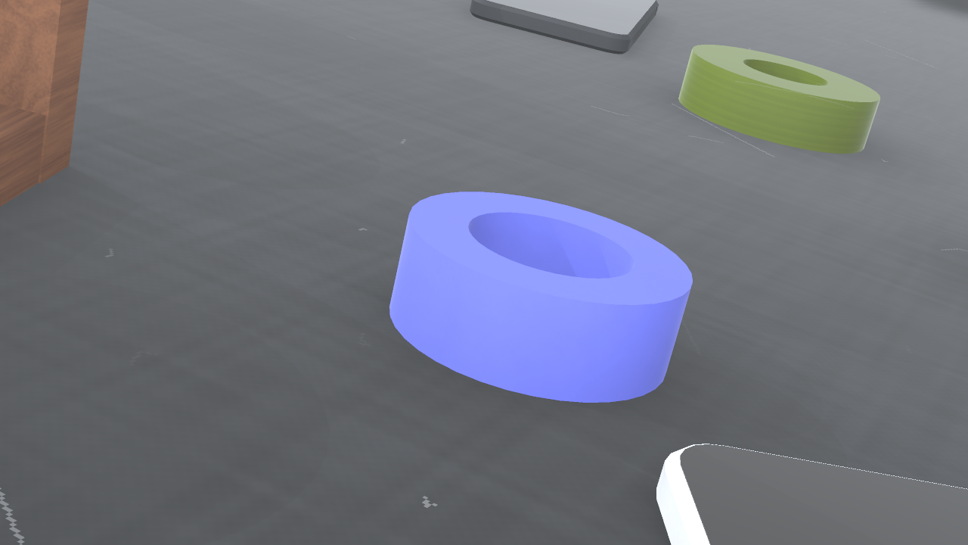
Are the camera and the spot at <479, 342> separated by more than 30 centimetres? Format: JSON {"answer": false}
Are the camera and the spot at <506, 239> separated by more than 11 centimetres? Format: JSON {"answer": true}
Are the camera and the spot at <923, 514> separated by more than 11 centimetres? Format: JSON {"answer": true}
Are the camera and the spot at <811, 141> separated by more than 30 centimetres? Format: JSON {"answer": true}
Are the camera and the spot at <671, 449> separated by more than 50 centimetres? Format: JSON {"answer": false}
Are the camera and the spot at <62, 39> separated by more than 14 centimetres? Format: JSON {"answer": true}
How much is the distance from the spot at <506, 239> to the spot at <923, 514>? Use centimeters. A rough figure will do. Format: JSON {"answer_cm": 10}
Camera-to-spot at <568, 266> range? Use centimeters. A rough figure will do. Format: JSON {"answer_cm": 27}
